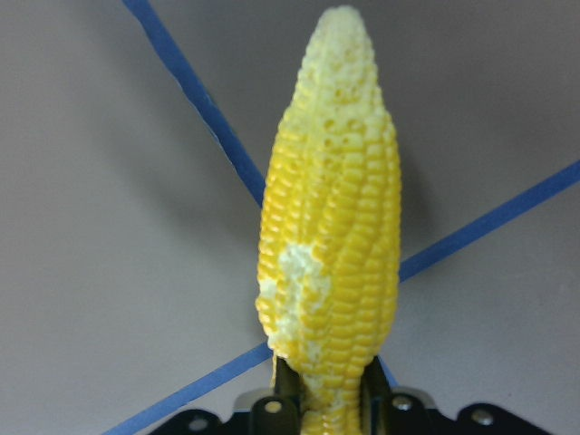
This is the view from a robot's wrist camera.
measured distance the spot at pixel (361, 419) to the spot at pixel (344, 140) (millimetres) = 93
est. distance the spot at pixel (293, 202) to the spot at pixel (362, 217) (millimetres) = 21
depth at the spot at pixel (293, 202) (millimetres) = 128
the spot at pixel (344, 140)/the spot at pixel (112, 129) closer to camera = spot at pixel (344, 140)
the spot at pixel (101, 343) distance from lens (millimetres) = 243
